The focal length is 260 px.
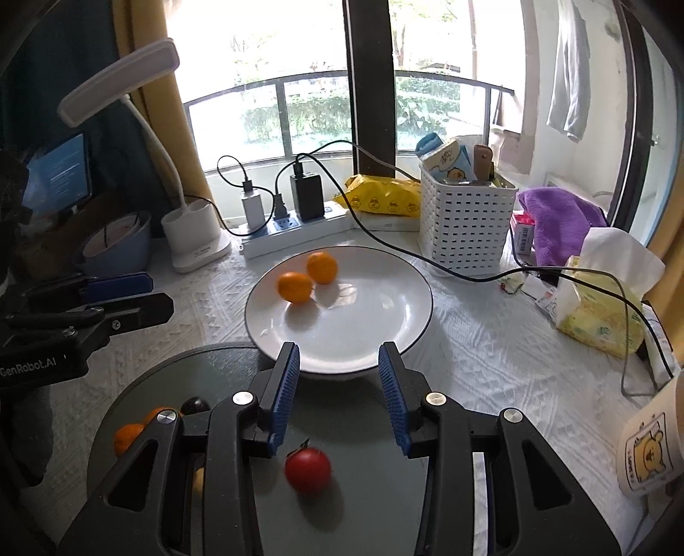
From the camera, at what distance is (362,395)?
0.634 ft

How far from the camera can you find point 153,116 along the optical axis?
0.263 meters

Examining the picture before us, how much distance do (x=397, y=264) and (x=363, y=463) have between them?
202 mm

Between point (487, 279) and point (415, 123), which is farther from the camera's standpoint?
point (415, 123)

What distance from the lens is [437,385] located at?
193 mm

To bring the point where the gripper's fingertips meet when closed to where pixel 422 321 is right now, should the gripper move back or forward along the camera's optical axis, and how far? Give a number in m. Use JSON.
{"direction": "forward", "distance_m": 0.085}

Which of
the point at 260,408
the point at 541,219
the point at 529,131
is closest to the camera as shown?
the point at 260,408

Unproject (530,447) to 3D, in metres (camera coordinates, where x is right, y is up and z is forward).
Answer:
(0.055, -0.048, 0.048)

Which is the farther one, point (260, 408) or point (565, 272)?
point (565, 272)

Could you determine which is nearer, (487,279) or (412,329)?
(412,329)

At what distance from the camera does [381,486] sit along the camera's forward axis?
134mm

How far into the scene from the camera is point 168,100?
0.847 ft

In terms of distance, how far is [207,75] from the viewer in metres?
1.244

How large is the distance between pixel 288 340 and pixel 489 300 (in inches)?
8.57

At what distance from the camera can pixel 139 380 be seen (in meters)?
0.202

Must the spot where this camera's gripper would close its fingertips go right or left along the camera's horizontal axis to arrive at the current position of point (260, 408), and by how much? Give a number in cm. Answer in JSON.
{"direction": "left", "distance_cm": 2.5}

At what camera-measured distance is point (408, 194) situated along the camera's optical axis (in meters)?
0.355

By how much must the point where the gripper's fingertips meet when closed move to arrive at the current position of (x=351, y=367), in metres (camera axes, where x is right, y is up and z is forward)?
(0.009, -0.035, 0.075)

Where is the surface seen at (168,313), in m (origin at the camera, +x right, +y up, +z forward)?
(-0.098, -0.019, 0.128)

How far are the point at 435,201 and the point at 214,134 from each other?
1.899 metres

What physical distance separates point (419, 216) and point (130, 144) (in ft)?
1.622

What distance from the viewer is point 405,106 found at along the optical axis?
1556mm

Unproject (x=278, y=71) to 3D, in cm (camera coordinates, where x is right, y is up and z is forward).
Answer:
(-40.2, 138.2, 131.1)

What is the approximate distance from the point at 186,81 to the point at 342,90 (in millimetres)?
1134

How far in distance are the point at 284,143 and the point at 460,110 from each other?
1.350m

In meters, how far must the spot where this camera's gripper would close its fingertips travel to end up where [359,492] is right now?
0.105

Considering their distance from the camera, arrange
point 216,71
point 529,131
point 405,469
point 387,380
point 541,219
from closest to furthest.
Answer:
point 387,380 → point 405,469 → point 541,219 → point 216,71 → point 529,131
